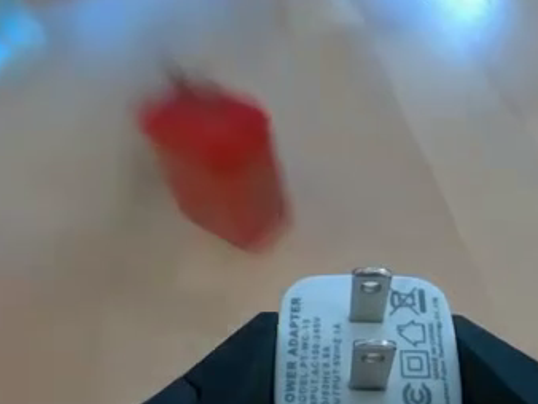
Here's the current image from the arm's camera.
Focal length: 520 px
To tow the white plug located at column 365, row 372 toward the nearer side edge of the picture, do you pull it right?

yes

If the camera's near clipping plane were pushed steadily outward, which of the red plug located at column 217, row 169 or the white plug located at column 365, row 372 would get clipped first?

the white plug

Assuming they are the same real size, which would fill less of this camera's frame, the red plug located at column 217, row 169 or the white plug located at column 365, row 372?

the red plug

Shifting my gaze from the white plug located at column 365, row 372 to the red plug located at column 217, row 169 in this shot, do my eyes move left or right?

left

